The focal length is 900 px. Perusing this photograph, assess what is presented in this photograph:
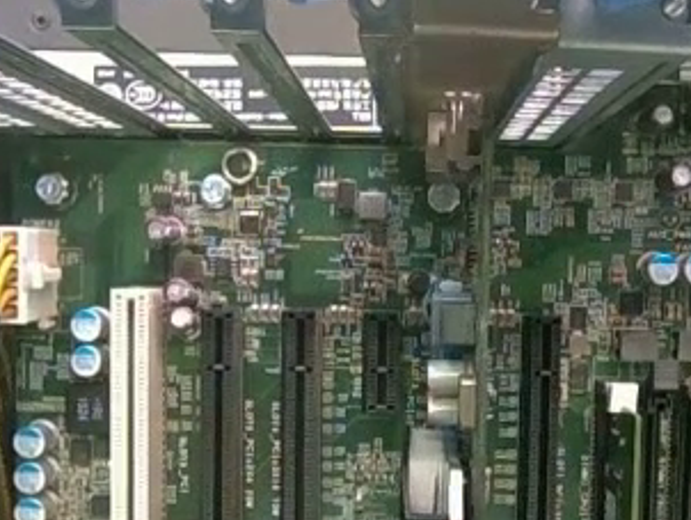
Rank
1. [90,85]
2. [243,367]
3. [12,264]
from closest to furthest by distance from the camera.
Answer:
[90,85], [12,264], [243,367]

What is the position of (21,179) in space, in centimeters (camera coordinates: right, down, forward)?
(-8.2, -2.0, 24.1)

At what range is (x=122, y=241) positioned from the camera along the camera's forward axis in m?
0.239

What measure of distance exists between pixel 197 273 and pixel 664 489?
13.4cm

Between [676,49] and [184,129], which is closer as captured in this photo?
[676,49]

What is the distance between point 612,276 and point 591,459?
1.90 inches

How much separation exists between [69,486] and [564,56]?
0.567ft

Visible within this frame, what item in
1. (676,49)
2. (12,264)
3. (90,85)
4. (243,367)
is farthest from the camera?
(243,367)

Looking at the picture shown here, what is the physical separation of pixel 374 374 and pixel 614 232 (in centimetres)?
7.2

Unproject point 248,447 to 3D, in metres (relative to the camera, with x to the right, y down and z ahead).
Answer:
(-0.025, 0.049, 0.236)

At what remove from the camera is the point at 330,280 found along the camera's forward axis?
0.771 ft

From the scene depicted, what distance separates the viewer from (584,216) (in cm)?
23.0

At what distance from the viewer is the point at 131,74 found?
0.163 metres

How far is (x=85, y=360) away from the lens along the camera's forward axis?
23.3 centimetres

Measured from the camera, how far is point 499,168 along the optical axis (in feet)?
0.763

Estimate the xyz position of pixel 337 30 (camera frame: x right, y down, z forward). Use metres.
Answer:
(-0.001, -0.034, 0.136)

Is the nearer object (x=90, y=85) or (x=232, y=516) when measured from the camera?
(x=90, y=85)

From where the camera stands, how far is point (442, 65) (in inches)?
5.40

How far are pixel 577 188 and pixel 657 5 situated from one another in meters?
0.112

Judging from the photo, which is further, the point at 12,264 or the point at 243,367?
the point at 243,367

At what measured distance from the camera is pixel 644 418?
222 mm

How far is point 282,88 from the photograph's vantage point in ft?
0.585

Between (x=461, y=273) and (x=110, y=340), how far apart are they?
91mm
